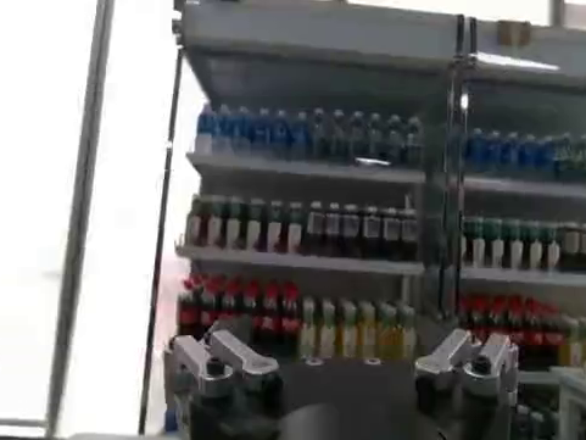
The picture puts the spot at (251, 235) at a depth of 147 centimeters.
The spot at (526, 317) lies at a distance from the spot at (94, 50) of about 235 centimeters.
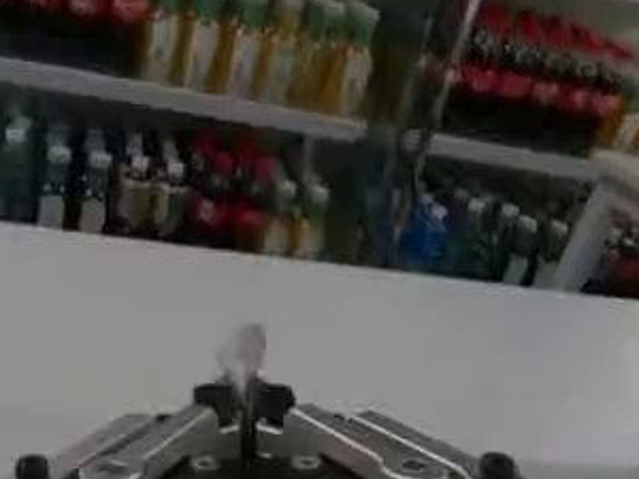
The picture puts the spot at (505, 130) at a depth of 149 centimeters.
The spot at (188, 356) lies at a distance from the spot at (167, 322) of about 3 centimeters.
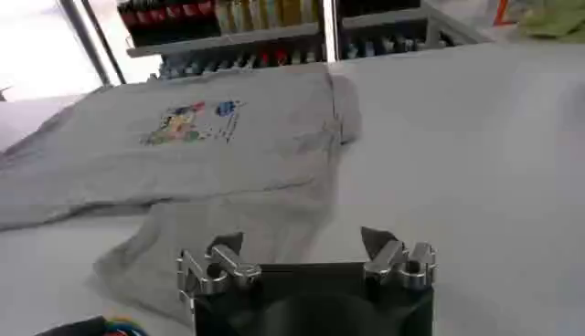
The picture puts the spot at (43, 52) at a depth of 208 centimeters.
The spot at (184, 212) lies at a distance from the spot at (522, 102) of about 47 centimeters.
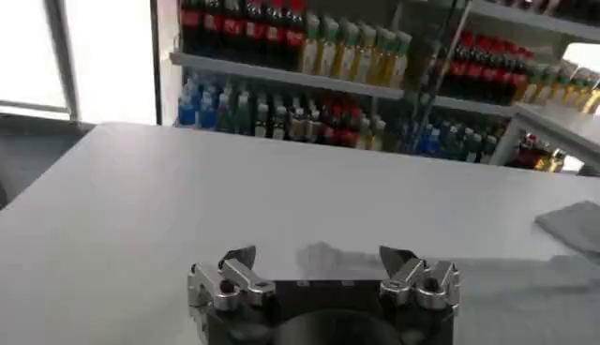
The picture puts the spot at (136, 217) at a depth of 29 centimeters.
The spot at (473, 99) lies at a distance from the spot at (145, 27) of about 159 centimeters.
